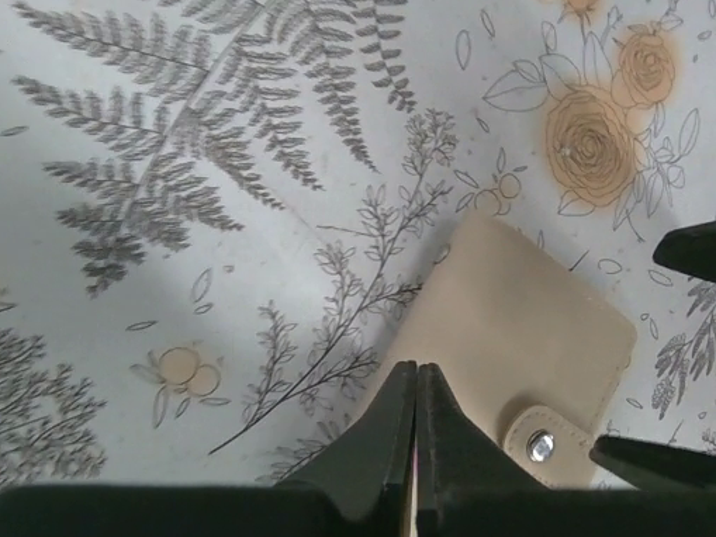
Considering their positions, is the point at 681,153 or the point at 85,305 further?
the point at 681,153

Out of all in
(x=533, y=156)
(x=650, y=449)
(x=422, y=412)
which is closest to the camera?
(x=422, y=412)

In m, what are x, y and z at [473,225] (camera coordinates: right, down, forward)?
(0.034, -0.013, 0.176)

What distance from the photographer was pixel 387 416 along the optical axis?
10.3 centimetres

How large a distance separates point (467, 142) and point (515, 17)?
0.155 feet

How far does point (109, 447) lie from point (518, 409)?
11.3cm

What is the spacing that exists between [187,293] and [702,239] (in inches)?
5.38

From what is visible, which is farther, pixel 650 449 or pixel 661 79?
pixel 661 79

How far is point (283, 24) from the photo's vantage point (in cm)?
17.7

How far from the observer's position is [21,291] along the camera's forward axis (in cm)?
15.5

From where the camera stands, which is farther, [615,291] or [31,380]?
[615,291]

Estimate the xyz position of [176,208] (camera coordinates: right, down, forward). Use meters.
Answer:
(-0.047, -0.016, 0.166)

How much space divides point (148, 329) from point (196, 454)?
36 millimetres

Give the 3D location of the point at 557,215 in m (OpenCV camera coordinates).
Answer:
(0.069, -0.018, 0.204)

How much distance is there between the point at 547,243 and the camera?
20.2 cm

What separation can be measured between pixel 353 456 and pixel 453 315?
0.093m

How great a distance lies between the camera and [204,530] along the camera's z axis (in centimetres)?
3.2

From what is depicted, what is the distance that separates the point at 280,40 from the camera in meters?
0.176

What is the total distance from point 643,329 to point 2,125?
8.17 inches

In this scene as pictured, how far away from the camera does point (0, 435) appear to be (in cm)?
15.2

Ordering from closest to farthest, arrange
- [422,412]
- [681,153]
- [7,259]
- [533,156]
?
[422,412] < [7,259] < [533,156] < [681,153]

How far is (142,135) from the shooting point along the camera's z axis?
0.539 feet

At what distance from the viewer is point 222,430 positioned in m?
0.168
